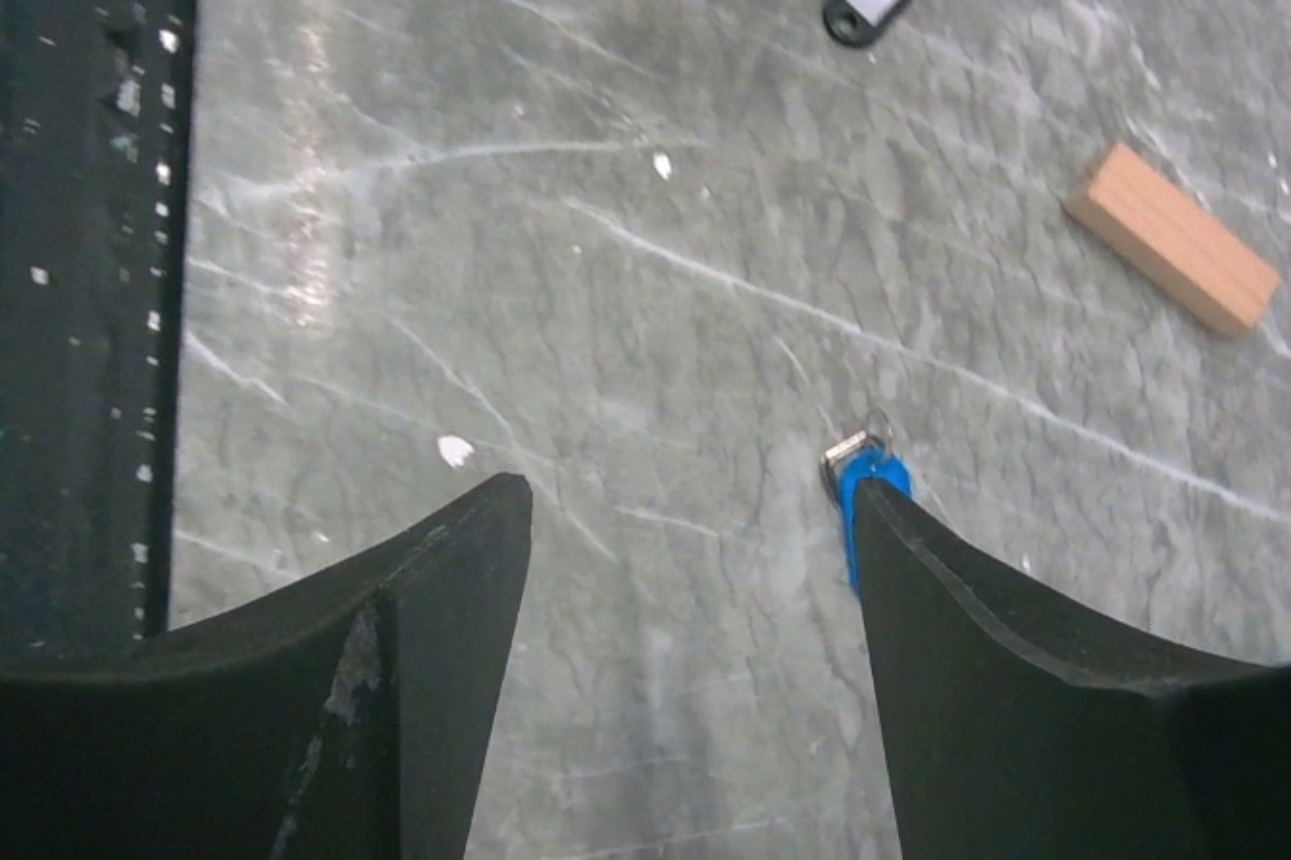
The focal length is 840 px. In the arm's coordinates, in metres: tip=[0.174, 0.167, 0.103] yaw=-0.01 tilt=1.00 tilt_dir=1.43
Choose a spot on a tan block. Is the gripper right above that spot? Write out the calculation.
Tan block: pixel (1136, 210)
Going straight down, the gripper lands at: (630, 497)
Gap right in the image ≈ 0.164 m
Gap up in the image ≈ 0.095 m
Image right, in the arm's axes = (cos(yaw), sin(yaw)) = (cos(-0.01), sin(-0.01)) = (1.000, -0.010)
Image up, in the arm's axes = (-sin(yaw), cos(yaw)) = (0.010, 1.000)
Move = gap right · image right + gap up · image up = 0.164 · (1.000, -0.010) + 0.095 · (0.010, 1.000) = (0.165, 0.093) m
Goal = tip + move = (0.174, 0.167) + (0.165, 0.093) = (0.339, 0.260) m
Length of the move = √(0.165² + 0.093²) = 0.189 m
Lined up (within 0.02 m)? 0.189 ≥ 0.02, so no
